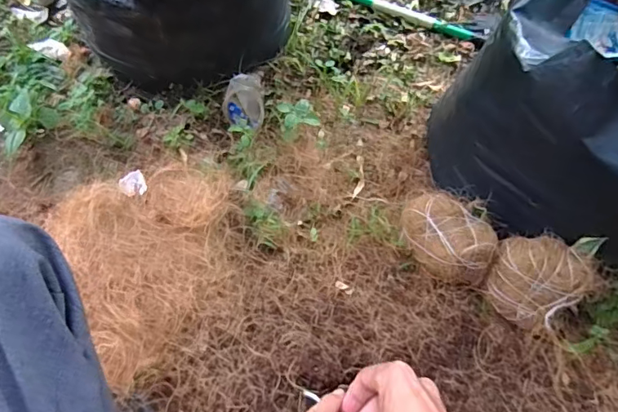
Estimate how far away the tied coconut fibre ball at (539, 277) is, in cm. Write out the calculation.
Endpoints: (484, 282), (595, 282)
Physical span ≈ 13.6 cm
Span in the image = 595 - 484 = 111 px
Focal length ≈ 480 px
Depth = focal length · physical span / span in the image = 480 · 13.6 / 111 = 58.8 cm
